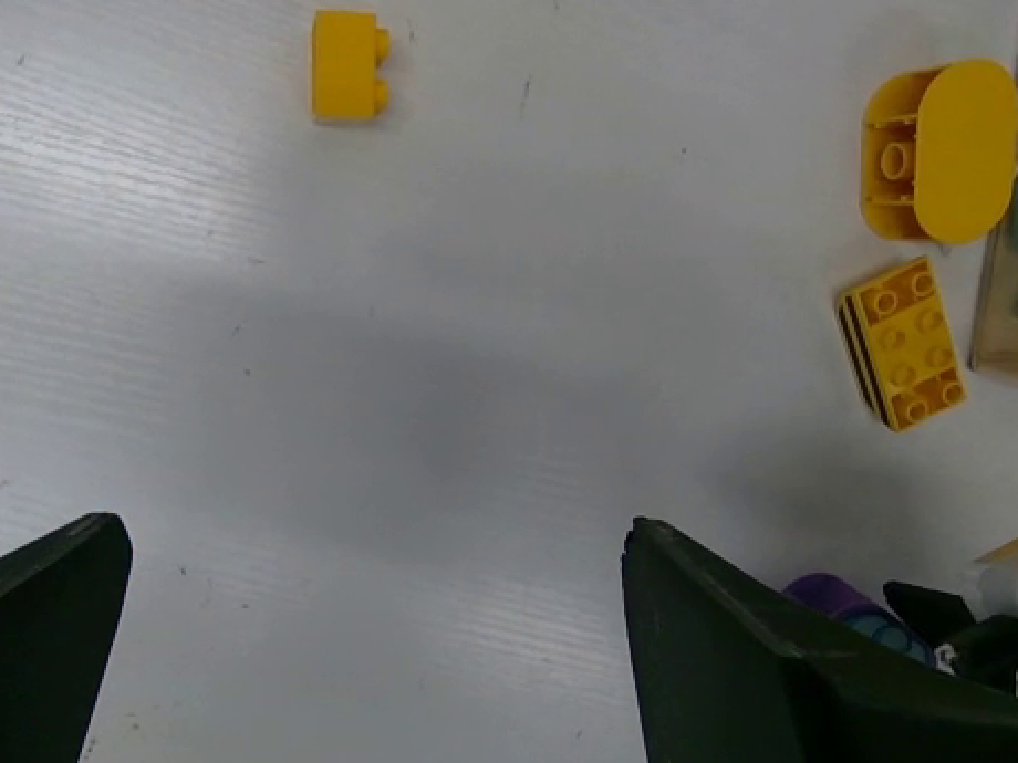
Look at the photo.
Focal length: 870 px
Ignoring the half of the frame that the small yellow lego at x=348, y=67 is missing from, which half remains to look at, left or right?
left
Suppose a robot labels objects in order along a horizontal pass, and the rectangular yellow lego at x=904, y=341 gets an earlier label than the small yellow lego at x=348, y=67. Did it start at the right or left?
right
